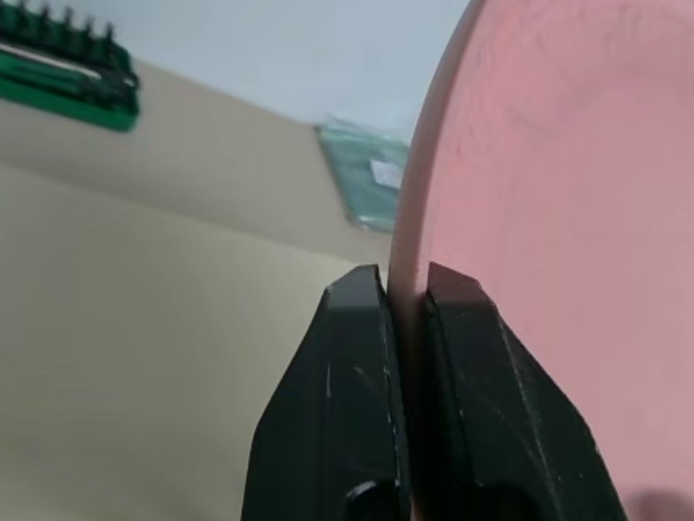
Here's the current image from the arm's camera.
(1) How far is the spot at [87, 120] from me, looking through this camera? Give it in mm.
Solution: 439 mm
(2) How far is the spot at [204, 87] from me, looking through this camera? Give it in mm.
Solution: 580 mm
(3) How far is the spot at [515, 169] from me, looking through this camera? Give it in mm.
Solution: 129 mm
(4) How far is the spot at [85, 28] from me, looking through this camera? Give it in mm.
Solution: 497 mm
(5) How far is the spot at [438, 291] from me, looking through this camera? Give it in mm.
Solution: 83 mm
